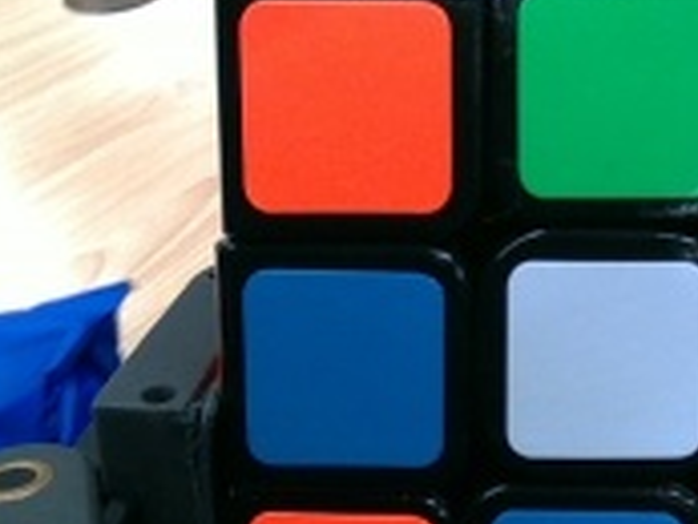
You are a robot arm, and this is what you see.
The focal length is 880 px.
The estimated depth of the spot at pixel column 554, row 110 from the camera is 68 millimeters.
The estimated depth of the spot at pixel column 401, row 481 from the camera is 72 millimeters.
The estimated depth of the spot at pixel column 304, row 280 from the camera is 72 millimeters.
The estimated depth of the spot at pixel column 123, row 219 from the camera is 296 millimeters.
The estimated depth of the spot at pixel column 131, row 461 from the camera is 75 millimeters.
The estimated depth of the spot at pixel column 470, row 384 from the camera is 71 millimeters.
